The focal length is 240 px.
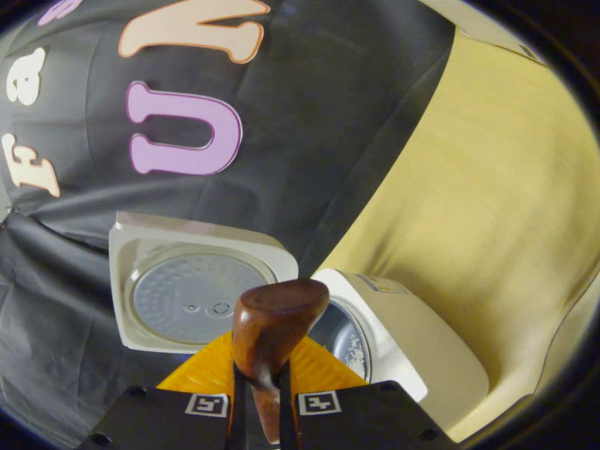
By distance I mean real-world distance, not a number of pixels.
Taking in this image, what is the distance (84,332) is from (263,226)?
89.1cm

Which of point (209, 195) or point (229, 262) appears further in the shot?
point (209, 195)

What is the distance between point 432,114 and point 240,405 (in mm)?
507

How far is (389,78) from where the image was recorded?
391 mm

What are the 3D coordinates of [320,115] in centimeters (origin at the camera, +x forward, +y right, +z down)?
(45.9, 5.4, -26.5)

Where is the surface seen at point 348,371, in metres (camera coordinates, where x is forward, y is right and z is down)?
(0.088, 0.026, 0.076)

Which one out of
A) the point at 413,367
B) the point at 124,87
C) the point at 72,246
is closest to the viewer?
the point at 413,367

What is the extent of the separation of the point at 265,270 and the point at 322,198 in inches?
15.00

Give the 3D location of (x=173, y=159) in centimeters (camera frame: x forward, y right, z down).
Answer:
(49.2, -30.0, -18.6)

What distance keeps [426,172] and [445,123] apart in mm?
112

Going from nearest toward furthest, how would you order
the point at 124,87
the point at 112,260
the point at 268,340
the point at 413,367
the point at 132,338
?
the point at 268,340
the point at 413,367
the point at 112,260
the point at 132,338
the point at 124,87

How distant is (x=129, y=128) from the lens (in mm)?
412

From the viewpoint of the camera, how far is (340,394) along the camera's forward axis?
0.212 feet

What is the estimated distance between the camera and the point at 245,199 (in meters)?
0.590

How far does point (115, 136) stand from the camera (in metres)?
0.417

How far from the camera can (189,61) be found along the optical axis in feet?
1.093

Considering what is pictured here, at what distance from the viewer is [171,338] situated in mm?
267

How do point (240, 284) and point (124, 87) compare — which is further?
point (124, 87)

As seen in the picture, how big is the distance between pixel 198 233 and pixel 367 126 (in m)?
0.454

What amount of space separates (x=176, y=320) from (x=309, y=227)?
1.533 ft

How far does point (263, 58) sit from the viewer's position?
355 mm

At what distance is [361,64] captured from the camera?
14.58 inches

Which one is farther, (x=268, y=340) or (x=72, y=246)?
(x=72, y=246)
